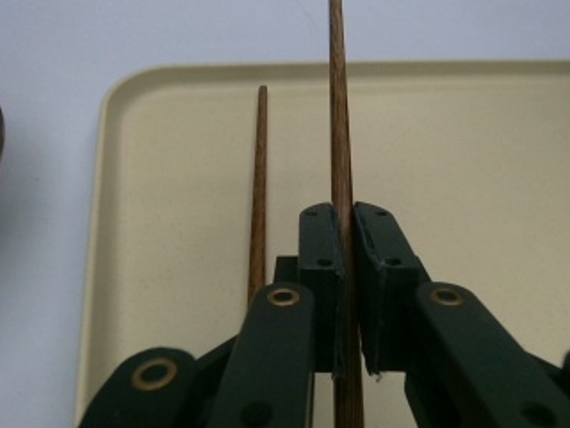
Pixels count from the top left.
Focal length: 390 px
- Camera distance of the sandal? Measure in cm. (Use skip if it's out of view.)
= skip
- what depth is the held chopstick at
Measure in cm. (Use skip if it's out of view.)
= 12.2
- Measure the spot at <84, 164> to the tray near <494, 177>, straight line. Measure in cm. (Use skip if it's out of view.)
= 20.4
